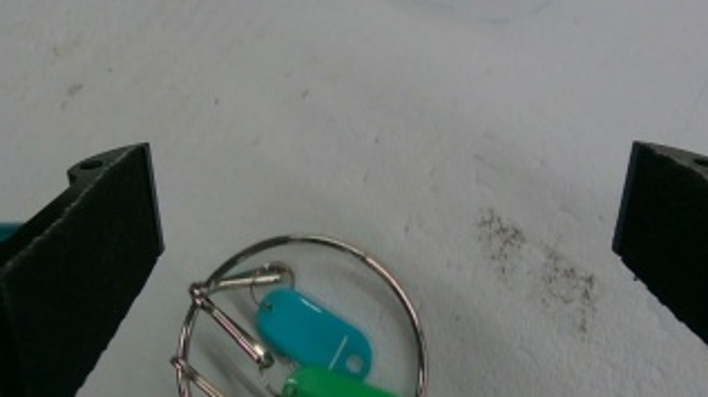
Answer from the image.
Can u tell how long the blue tag @ x=304, y=331 is
[m] Round it. Format: JSON
Answer:
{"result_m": 0.05}
Can the hand, opened 0.037 m, get around the blue tag @ x=304, y=331? Format: JSON
Answer:
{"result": true}
What is the distance between the blue tag @ x=304, y=331 and the green tag @ x=329, y=386, measured point to point (m)? Round it. Format: JSON
Answer:
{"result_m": 0.02}
distance from camera to the blue tag @ x=304, y=331 (m)? Round it. Format: JSON
Answer:
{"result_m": 0.18}
